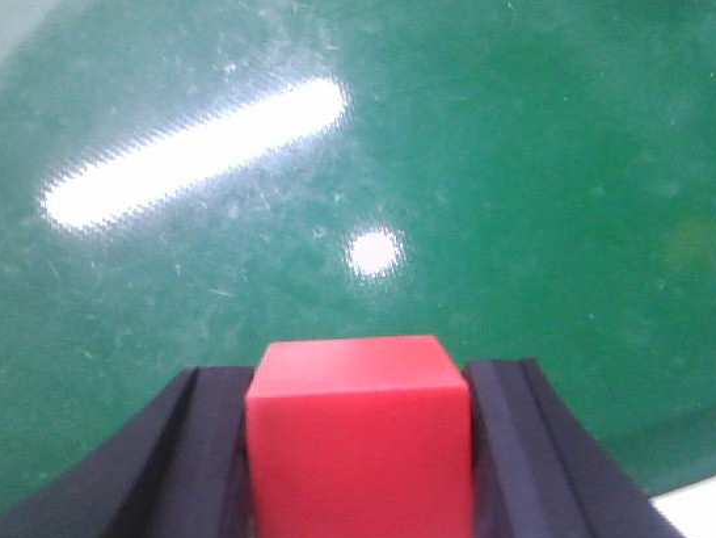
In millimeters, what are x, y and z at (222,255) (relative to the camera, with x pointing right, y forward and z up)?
(-78, 374, 8)

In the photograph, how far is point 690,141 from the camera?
39.3 centimetres

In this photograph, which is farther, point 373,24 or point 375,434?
point 373,24

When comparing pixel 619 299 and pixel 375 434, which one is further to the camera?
pixel 619 299

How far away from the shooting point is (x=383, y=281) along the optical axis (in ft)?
1.20

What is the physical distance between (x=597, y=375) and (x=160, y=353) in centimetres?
23.2

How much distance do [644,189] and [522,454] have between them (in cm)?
33.6

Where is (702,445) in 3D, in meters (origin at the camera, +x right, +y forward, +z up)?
(0.169, 0.325, -0.086)

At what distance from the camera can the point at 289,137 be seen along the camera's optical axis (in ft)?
1.32

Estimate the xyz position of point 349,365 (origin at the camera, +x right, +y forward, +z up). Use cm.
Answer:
(-0.1, 10.8, -1.6)

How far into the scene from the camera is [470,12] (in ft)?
1.42

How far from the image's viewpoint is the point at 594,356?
34.8cm

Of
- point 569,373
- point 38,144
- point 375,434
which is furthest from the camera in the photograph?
point 38,144

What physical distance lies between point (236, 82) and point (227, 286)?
140mm

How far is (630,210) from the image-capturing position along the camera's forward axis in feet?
1.24

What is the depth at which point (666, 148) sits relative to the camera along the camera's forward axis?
39.1 centimetres

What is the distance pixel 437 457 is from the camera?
9.8cm

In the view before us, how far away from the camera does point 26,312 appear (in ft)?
1.19

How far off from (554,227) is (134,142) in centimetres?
25.9

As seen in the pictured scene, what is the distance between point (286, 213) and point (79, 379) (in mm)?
143

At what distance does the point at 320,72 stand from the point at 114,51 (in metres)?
0.14

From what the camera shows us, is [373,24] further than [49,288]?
Yes

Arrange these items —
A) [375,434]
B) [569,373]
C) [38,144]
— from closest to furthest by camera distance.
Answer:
[375,434] → [569,373] → [38,144]
